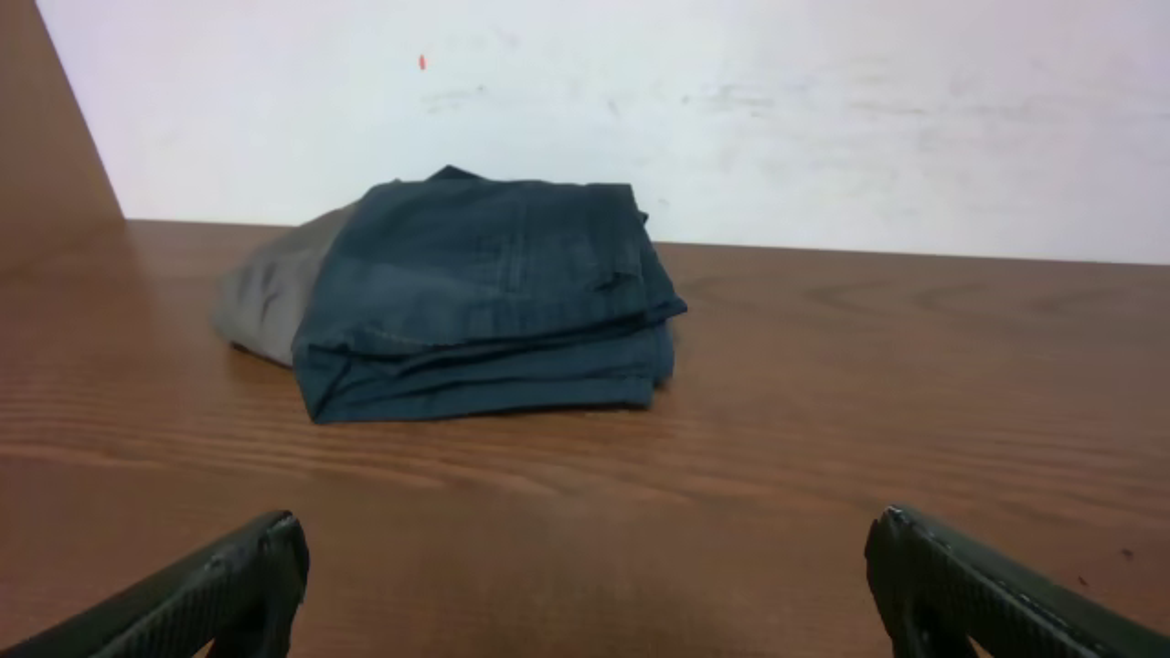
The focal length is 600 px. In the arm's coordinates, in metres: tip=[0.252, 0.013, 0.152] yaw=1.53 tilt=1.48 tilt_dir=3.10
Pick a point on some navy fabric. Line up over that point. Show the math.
Navy fabric: at (494, 304)
Going straight down, the gripper lands: below the picture
Error right in the picture: about -0.057 m
Error up in the picture: about 0.273 m
Picture right, in the arm's axes = (cos(yaw), sin(yaw)) = (cos(1.53), sin(1.53)) = (0.041, 0.999)
Picture up, in the arm's axes = (-sin(yaw), cos(yaw)) = (-0.999, 0.041)
Move = error right * picture right + error up * picture up = -0.057 * (0.041, 0.999) + 0.273 * (-0.999, 0.041) = (-0.275, -0.046) m
Target = tip + move = (0.252, 0.013) + (-0.275, -0.046) = (-0.023, -0.033) m
Length of the move = sqrt((-0.275)^2 + (-0.046)^2) = 0.279 m
Already lined up (within 0.02 m)? 0.279 >= 0.02, so no
